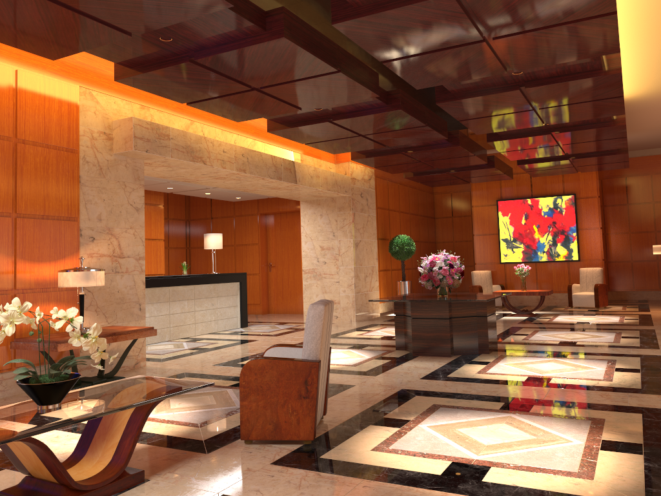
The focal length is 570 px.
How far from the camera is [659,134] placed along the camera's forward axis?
1401cm

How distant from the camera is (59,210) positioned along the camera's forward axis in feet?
21.2

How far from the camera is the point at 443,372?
6.38 metres

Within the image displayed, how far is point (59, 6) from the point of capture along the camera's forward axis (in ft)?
14.4

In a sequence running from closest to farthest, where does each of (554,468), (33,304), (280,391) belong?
1. (554,468)
2. (280,391)
3. (33,304)

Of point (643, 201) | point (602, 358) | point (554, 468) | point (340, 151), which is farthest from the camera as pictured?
point (643, 201)

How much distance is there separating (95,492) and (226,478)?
0.72 metres

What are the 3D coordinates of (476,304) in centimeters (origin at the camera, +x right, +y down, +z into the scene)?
(194, 106, 763)

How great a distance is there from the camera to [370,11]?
4730 mm

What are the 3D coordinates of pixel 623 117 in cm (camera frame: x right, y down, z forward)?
(461, -170, 900)

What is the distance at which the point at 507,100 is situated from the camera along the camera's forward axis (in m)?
7.39

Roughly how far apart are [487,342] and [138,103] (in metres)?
5.63

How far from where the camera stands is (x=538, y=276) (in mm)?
15056

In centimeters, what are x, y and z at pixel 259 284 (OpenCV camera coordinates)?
(-187, 157, 1514)

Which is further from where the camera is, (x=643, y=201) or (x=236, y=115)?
(x=643, y=201)

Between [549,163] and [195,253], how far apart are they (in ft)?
31.5

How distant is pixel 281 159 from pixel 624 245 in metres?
11.0

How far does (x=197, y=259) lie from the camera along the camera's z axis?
1618 centimetres

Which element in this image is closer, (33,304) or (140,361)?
(33,304)

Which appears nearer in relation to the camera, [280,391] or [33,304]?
[280,391]

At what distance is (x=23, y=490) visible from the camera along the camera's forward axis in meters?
3.10

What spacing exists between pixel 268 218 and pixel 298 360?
11.7 m

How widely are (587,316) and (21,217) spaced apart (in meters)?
10.7
